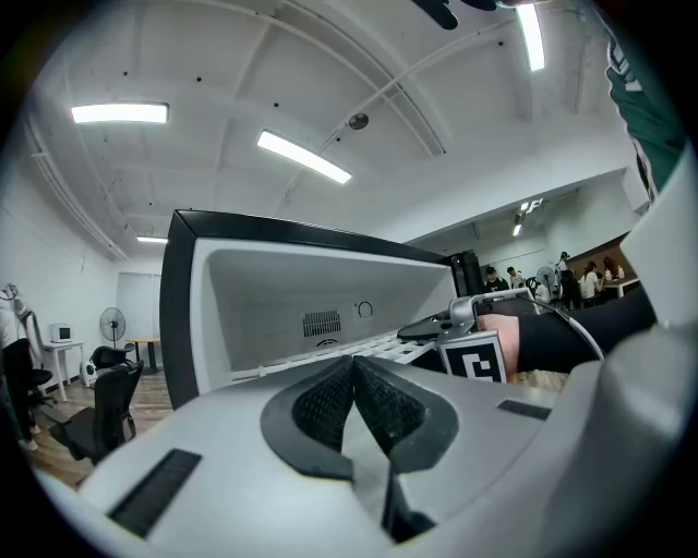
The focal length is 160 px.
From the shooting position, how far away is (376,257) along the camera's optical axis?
179 mm

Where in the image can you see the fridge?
(180, 305)

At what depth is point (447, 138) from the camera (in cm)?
194.3

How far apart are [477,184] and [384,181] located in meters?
1.74

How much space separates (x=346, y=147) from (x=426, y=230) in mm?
1906

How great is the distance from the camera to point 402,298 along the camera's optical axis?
37.6 centimetres

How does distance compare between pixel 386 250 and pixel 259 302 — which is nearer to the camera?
pixel 386 250

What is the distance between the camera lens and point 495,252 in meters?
4.17

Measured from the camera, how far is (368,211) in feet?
10.91

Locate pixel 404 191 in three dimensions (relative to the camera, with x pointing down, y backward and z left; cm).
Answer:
(-153.8, -272.1, -100.3)

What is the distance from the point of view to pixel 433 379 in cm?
6.7

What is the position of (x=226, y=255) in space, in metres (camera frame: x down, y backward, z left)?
(-0.014, -0.102, 0.088)

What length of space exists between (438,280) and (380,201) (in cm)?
320.5

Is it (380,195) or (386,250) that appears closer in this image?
(386,250)

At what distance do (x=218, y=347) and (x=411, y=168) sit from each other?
3.42 metres

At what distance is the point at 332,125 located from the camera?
1883 millimetres

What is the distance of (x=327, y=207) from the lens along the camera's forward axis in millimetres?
3865
